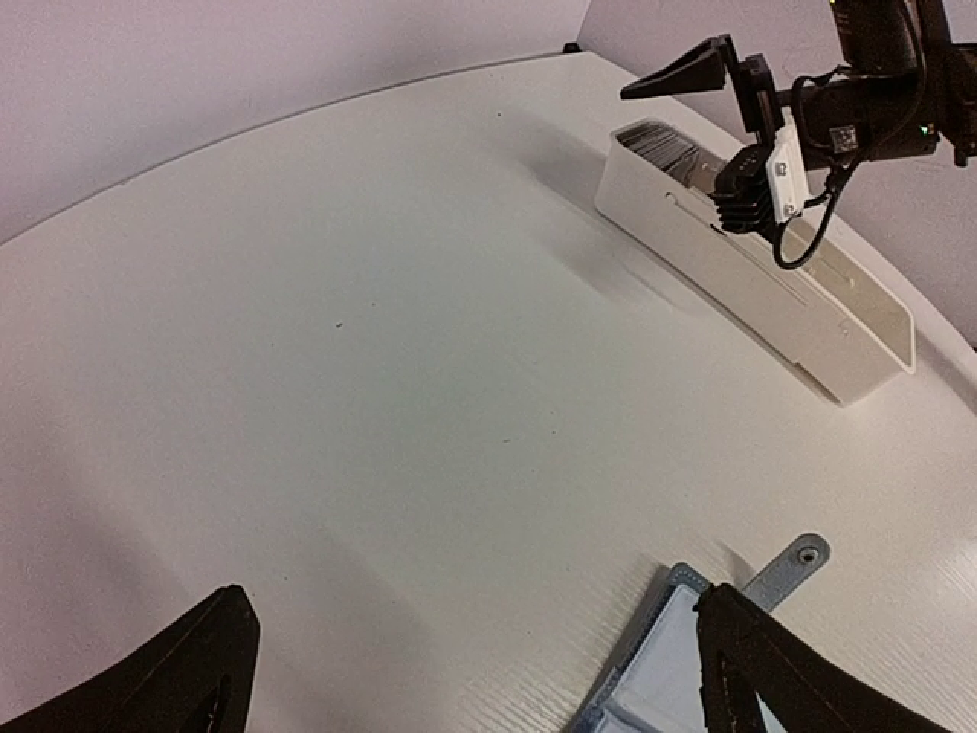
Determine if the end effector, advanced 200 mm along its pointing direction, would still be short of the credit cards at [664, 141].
yes

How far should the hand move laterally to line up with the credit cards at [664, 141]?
15 cm right

